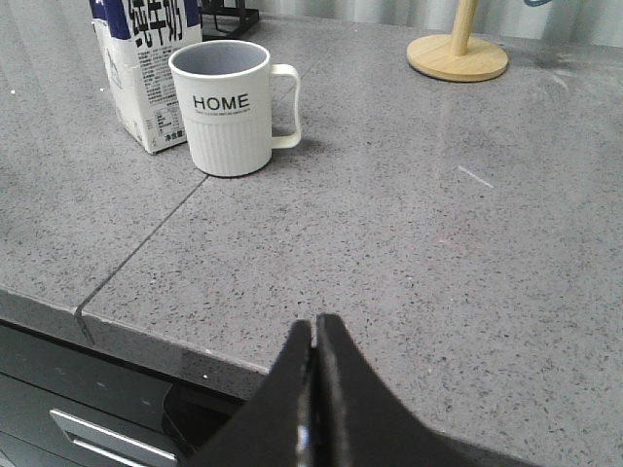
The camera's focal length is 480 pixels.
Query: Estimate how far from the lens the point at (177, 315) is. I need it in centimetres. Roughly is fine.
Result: The camera is 31 centimetres from the point at (177, 315).
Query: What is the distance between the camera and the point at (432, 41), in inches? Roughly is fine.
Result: Roughly 26 inches from the viewpoint.
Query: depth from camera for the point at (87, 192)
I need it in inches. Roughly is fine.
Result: It's roughly 17 inches from the lens.
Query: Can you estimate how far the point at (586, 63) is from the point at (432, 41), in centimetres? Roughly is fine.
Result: Roughly 19 centimetres.
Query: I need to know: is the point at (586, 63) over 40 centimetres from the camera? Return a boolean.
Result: true
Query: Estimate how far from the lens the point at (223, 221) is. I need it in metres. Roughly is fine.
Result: Around 0.39 metres.
